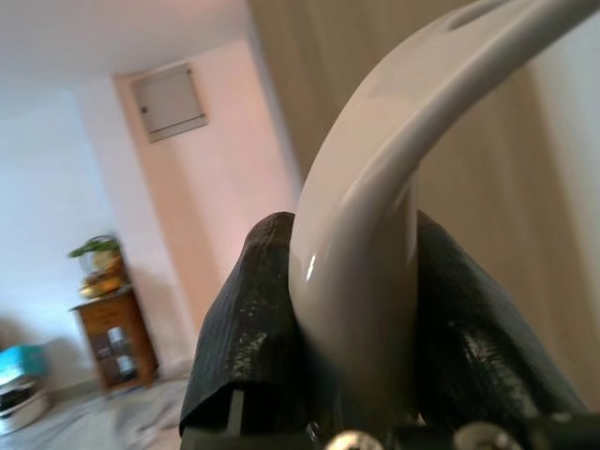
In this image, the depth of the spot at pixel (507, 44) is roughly 2.5 inches.
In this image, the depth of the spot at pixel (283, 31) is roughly 27.9 inches.
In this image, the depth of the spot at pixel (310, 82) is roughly 27.7 inches.
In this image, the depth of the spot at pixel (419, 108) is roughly 2.8 inches.
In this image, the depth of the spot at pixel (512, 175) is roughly 27.4 inches.
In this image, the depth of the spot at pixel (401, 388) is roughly 2.4 inches.
